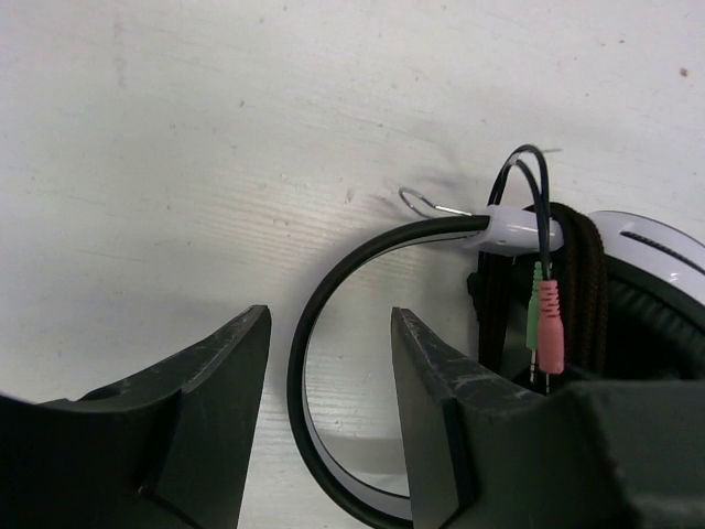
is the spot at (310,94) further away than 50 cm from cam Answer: no
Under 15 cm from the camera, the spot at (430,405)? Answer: yes
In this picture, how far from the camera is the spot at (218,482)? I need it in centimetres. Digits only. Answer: 9.6
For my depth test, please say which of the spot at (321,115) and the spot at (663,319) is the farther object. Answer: spot at (321,115)
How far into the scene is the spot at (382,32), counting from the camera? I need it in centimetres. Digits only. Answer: 23.0
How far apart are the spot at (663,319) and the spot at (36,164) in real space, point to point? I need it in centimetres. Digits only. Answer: 27.0
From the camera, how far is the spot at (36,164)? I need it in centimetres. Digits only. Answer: 18.8
